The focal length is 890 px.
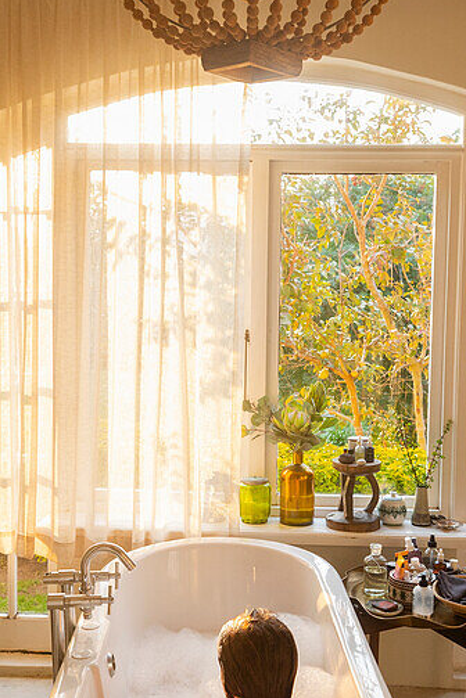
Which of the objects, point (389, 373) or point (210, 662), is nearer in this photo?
point (210, 662)

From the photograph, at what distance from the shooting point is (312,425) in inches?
128

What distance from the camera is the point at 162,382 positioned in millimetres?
3149

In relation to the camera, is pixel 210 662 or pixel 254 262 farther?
pixel 254 262

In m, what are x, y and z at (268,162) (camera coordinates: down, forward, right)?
(-0.72, 3.40, 0.14)

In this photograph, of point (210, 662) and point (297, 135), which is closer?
point (210, 662)

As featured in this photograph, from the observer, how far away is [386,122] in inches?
132

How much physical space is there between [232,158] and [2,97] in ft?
2.76

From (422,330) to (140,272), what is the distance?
3.64 feet

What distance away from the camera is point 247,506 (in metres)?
3.31

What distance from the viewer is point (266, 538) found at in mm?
3250

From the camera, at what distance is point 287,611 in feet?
9.45

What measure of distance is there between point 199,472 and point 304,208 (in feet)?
3.57

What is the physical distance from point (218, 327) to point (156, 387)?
0.31m

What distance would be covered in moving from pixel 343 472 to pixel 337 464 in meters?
0.04

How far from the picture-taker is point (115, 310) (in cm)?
316

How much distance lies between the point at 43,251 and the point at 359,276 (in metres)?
1.19

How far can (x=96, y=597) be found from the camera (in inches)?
89.8

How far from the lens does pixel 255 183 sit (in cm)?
339

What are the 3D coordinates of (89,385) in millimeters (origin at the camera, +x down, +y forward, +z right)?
(129, 3173, -509)

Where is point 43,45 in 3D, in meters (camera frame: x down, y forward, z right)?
(-1.07, 3.12, -0.66)
